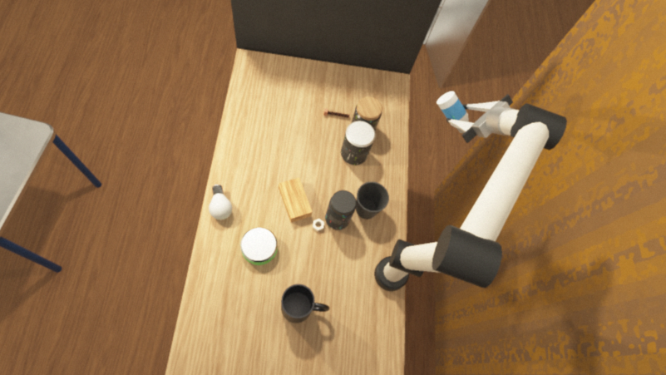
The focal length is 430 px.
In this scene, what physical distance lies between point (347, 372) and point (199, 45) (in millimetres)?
1874

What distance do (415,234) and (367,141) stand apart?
1.014 metres

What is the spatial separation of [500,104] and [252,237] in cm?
60.9

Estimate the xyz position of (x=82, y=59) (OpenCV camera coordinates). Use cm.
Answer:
(-122.1, -62.5, 214.5)

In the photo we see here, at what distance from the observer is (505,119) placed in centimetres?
77.7

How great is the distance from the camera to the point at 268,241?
1016 millimetres

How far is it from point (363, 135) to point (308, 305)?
429 millimetres

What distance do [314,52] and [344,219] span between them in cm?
56.8

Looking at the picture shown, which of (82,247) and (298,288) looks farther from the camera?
(82,247)

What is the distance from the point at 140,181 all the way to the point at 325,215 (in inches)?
46.97

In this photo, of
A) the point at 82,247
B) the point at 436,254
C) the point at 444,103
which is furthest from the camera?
the point at 82,247

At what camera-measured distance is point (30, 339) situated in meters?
1.639

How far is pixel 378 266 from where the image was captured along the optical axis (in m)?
1.024

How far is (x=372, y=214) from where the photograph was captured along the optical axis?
3.418ft

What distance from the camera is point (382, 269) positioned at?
1021mm

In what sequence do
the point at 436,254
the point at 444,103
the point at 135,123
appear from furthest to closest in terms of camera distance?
the point at 135,123 > the point at 444,103 > the point at 436,254

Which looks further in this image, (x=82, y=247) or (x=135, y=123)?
(x=135, y=123)

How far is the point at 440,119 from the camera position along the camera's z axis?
224.9cm

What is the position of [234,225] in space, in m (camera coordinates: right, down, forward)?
(-0.240, 0.093, 1.058)

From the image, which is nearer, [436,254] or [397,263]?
[436,254]

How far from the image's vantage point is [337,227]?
1058 mm

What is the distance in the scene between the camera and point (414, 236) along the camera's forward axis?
1976mm

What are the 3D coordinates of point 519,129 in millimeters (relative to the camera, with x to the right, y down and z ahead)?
(309, -96, 718)
